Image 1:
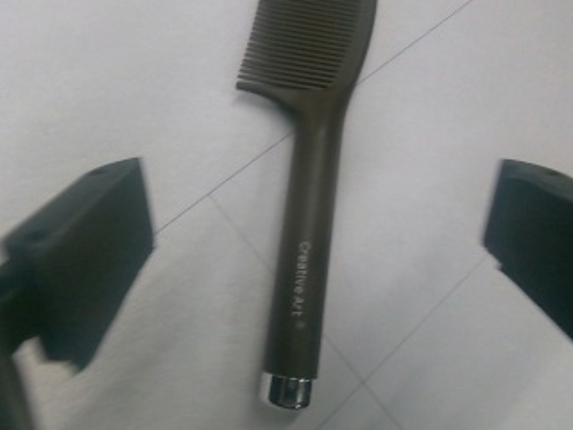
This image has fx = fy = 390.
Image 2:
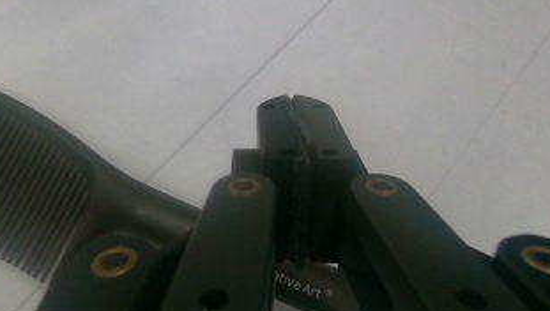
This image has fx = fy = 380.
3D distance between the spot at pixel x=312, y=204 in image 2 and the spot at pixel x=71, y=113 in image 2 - 10.8 cm
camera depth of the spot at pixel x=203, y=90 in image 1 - 15.6 cm
